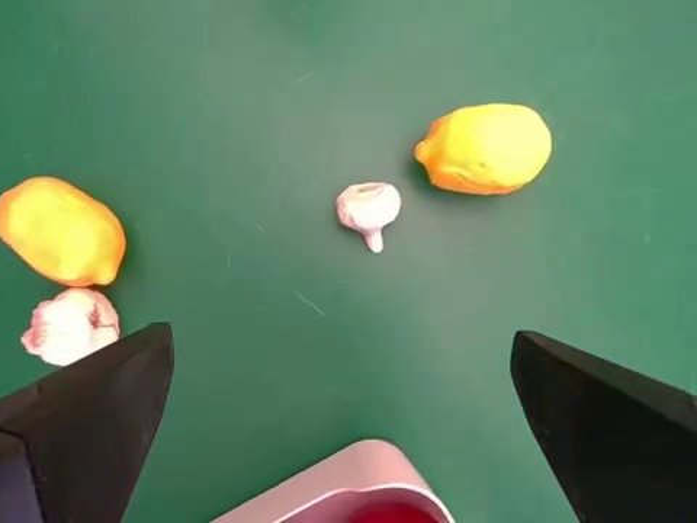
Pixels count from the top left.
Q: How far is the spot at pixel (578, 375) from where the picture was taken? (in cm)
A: around 8.9 centimeters
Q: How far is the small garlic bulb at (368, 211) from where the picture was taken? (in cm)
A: around 26.0 centimeters
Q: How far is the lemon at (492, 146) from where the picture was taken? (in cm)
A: around 24.7 centimeters
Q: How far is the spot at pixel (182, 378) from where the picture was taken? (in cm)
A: around 28.1 centimeters
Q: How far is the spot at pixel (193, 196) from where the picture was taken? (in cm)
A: around 28.3 centimeters
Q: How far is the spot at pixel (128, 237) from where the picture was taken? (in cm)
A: around 28.0 centimeters
